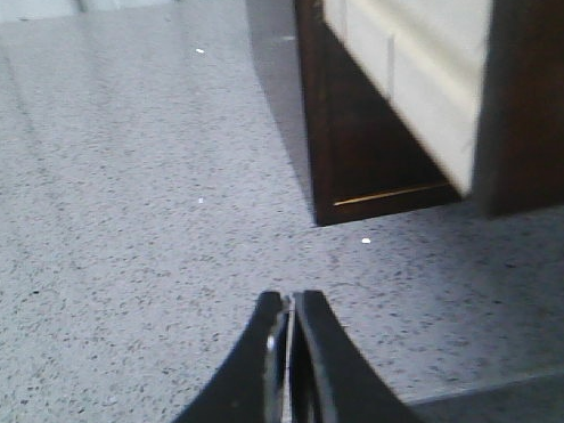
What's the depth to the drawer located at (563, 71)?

~0.113 m.

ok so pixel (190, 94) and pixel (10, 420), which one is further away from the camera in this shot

Pixel (190, 94).

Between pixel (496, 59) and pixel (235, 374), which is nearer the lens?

Pixel (235, 374).

